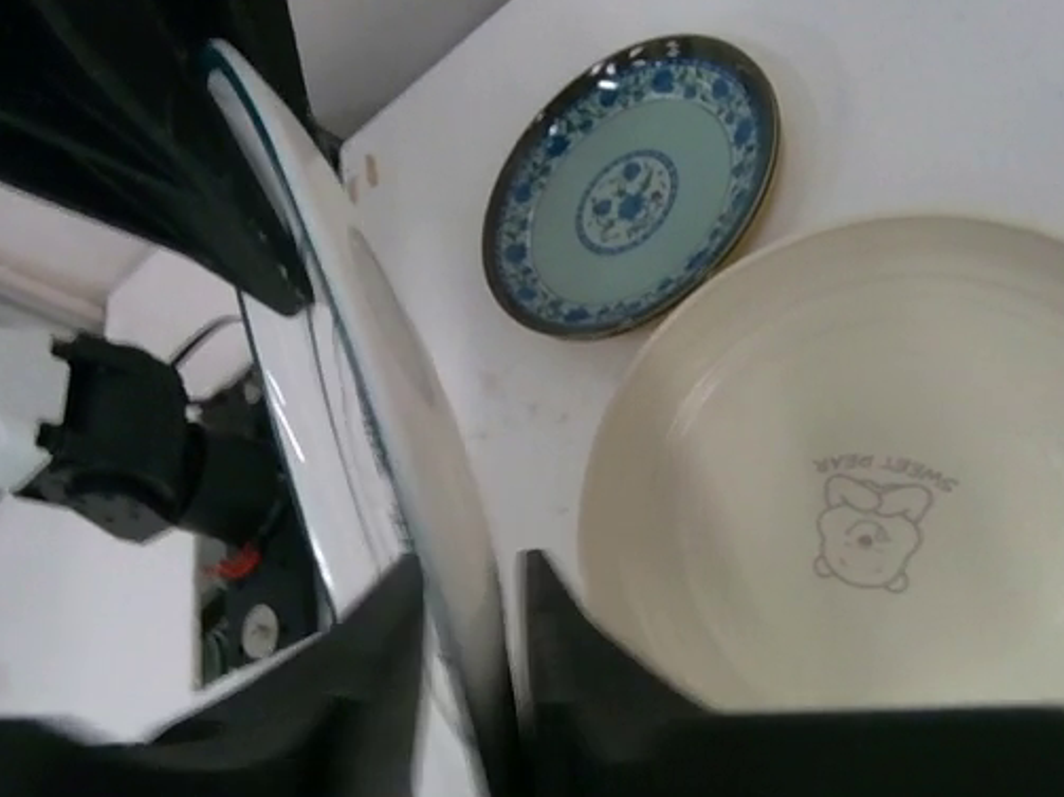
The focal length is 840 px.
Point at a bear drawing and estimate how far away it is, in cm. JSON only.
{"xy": [868, 523], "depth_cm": 27.2}
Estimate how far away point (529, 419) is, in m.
0.397
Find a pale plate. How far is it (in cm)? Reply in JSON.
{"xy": [883, 476], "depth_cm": 27.3}
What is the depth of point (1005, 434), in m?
0.253
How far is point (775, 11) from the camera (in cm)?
37.2
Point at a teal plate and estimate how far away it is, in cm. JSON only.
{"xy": [633, 184], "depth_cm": 38.4}
